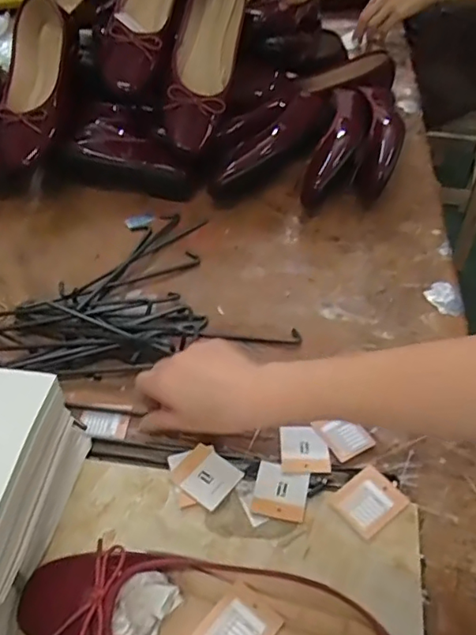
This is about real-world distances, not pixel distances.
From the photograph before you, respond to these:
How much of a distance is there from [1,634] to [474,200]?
146.3cm

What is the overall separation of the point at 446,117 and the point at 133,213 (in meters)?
0.86

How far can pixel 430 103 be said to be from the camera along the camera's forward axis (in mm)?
1225

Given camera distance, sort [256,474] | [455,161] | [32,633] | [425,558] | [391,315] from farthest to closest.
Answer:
[455,161], [391,315], [256,474], [425,558], [32,633]

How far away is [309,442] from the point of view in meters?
0.49

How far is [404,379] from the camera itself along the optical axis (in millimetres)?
381

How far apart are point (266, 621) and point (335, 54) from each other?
2.757ft

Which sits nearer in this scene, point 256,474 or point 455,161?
point 256,474

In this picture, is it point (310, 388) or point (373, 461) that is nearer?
point (310, 388)

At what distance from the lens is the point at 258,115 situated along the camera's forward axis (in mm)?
755

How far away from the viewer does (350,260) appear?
0.67 m

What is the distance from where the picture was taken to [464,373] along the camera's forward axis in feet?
1.20

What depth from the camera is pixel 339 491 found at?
455 millimetres

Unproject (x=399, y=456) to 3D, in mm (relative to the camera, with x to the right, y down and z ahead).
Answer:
(141, 121, 476)

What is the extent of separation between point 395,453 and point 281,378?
141 millimetres

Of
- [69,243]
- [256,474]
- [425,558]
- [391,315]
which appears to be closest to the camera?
[425,558]

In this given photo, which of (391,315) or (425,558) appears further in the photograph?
(391,315)

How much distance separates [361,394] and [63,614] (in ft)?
0.85

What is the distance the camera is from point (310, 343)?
570 millimetres

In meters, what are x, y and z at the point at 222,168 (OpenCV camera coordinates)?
(-0.022, -0.209, 0.764)

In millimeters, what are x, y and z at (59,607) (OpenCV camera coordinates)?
(-125, 204, 373)

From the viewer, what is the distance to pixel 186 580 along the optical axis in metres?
0.40

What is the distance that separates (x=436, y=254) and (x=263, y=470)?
36.1 cm
